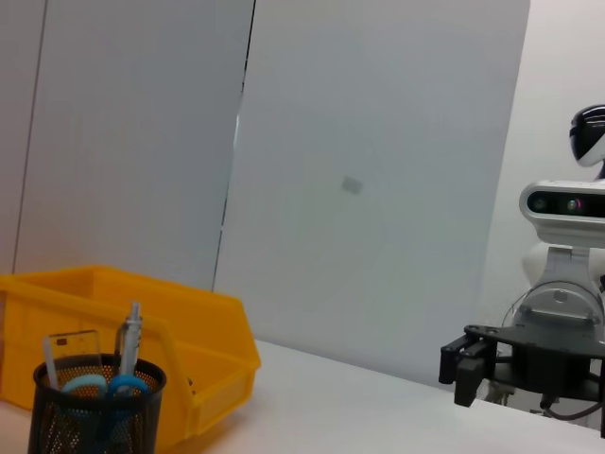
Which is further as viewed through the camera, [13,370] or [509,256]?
[509,256]

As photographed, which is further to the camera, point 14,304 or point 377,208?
point 377,208

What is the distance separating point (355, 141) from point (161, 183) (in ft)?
0.953

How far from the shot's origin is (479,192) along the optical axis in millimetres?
799

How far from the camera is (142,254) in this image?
2.409 ft

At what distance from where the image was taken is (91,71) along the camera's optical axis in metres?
0.595

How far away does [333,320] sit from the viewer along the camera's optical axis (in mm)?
868

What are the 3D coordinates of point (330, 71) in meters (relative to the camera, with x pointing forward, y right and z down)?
(0.856, 0.051, -0.235)

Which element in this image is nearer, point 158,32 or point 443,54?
point 158,32

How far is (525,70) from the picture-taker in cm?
243.4

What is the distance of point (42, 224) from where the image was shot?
1.863ft

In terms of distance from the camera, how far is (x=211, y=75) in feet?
2.657

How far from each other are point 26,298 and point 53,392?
20.2 centimetres

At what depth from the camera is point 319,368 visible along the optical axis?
805mm

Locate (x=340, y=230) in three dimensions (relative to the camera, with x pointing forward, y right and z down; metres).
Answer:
(0.859, 0.067, 0.001)

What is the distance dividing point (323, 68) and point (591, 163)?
137.5 cm

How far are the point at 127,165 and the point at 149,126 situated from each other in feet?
0.199

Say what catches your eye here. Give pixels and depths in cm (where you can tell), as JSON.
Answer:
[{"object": "clear ruler", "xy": [71, 355]}, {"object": "pen holder", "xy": [90, 408], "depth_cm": 34.3}, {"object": "trash can", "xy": [146, 333]}]
